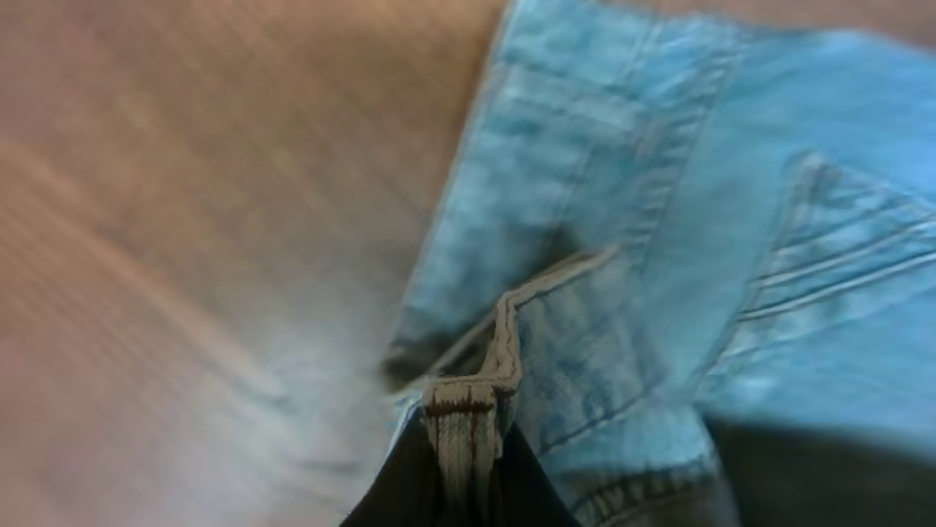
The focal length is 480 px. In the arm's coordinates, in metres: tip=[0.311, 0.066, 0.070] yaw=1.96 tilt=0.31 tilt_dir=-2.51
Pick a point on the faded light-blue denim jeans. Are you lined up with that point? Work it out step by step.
Faded light-blue denim jeans: at (696, 147)
Going straight down, the gripper lands at: (464, 433)
Gap right in the image ≈ 0.067 m
Gap up in the image ≈ 0.062 m
Image right, in the arm's axes = (cos(yaw), sin(yaw)) = (cos(1.96), sin(1.96)) = (-0.379, 0.925)
Image up, in the arm's axes = (-sin(yaw), cos(yaw)) = (-0.925, -0.379)
Move = gap right × image right + gap up × image up = 0.067 × (-0.379, 0.925) + 0.062 × (-0.925, -0.379) = (-0.083, 0.038) m
Target = tip + move = (0.311, 0.066) + (-0.083, 0.038) = (0.228, 0.104) m
Length of the move = √((-0.083)² + 0.038²) = 0.091 m
Lined up (within 0.02 m)? 0.091 ≥ 0.02, so no
